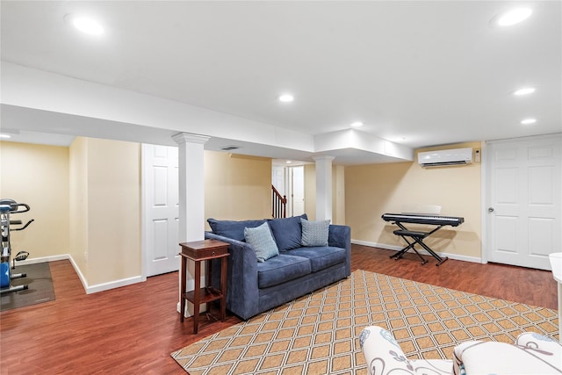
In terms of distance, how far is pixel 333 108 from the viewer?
2850mm

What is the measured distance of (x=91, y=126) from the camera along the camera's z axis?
2.38 m

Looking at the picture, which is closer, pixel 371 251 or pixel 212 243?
pixel 212 243

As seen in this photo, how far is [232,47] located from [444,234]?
5208 mm

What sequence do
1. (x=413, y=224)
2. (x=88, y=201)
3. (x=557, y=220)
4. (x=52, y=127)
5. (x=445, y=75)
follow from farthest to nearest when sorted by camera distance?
(x=413, y=224) > (x=557, y=220) > (x=88, y=201) > (x=52, y=127) > (x=445, y=75)

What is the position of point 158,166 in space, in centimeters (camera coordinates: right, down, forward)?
(-191, -33, 414)

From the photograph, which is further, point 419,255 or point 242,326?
point 419,255

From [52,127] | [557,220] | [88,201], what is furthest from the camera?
[557,220]

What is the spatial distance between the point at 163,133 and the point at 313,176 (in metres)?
4.85

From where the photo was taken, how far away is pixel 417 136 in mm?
4332

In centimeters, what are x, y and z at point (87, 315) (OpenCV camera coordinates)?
(-200, 132, 274)

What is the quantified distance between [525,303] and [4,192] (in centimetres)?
768

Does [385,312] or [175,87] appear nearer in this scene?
[175,87]

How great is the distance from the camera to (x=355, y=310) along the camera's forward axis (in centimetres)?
285

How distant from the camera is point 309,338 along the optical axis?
7.56 feet

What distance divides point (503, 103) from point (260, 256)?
119 inches

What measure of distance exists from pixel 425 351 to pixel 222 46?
267 centimetres

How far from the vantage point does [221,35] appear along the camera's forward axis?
1.52 m

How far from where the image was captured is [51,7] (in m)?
1.27

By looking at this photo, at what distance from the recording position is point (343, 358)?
2021 millimetres

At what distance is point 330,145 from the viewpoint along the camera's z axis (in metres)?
3.96

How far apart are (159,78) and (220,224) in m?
1.72

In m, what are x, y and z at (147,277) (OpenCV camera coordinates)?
(-1.99, 1.33, 3.95)
